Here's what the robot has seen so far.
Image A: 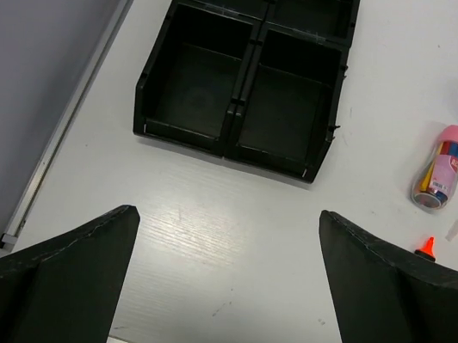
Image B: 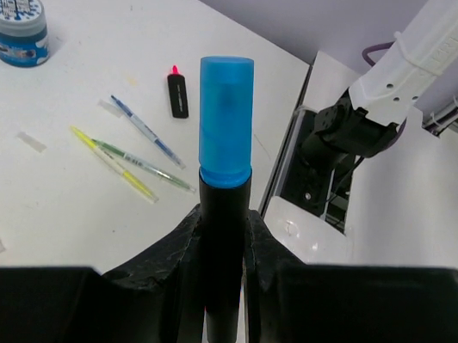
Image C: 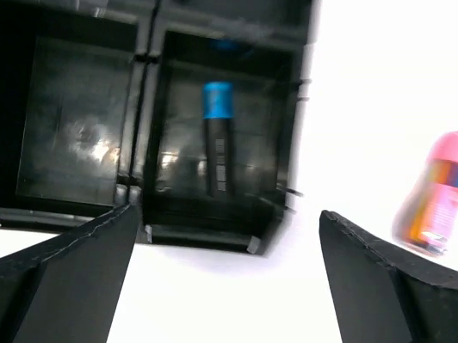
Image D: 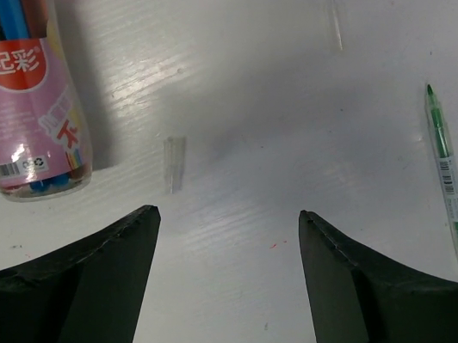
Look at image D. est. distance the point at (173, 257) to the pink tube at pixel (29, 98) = 12.6 centimeters
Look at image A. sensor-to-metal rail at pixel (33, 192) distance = 44.4 centimeters
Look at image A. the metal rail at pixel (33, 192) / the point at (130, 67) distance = 21.8 centimeters
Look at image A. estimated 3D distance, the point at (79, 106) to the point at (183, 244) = 24.9 centimeters
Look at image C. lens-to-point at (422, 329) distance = 6.5 centimeters
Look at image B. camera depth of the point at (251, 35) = 67.2 centimeters
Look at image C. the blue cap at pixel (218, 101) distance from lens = 31.7 centimeters
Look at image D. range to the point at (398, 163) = 20.9 centimeters
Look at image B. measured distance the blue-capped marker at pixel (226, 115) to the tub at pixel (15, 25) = 43.0 centimeters
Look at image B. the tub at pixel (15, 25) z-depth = 40.6 centimeters
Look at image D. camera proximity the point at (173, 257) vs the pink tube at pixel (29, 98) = the pink tube at pixel (29, 98)
